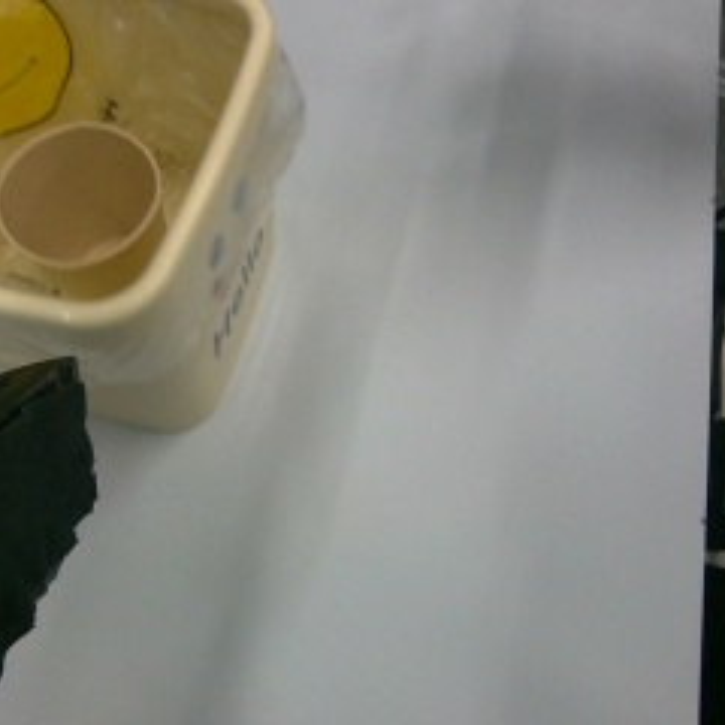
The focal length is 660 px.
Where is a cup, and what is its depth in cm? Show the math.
Location: (77, 182)
Edges: (33, 260), (141, 146)
Apparent span = √((141 − 33)² + (260 − 146)²) = 157 px
Real span ≈ 7.6 cm
Depth = focal length × real span / apparent span = 660 × 7.6 / 157 = 31.9 cm
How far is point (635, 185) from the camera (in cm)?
40.9
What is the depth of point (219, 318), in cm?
29.2
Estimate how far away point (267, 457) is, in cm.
33.7
